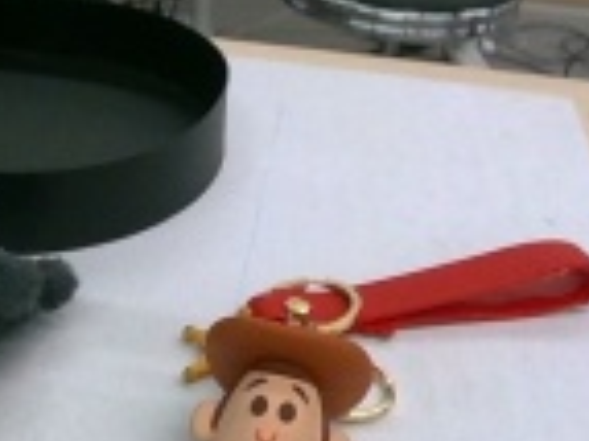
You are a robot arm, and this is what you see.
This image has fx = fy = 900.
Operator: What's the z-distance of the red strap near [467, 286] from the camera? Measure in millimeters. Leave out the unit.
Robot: 269
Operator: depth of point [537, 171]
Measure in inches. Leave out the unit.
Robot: 14.1
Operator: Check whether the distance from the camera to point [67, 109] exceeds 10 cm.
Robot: Yes.
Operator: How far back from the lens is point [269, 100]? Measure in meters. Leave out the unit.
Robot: 0.390
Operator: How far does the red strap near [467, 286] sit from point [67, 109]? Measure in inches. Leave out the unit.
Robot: 7.2
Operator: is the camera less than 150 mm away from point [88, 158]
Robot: No.
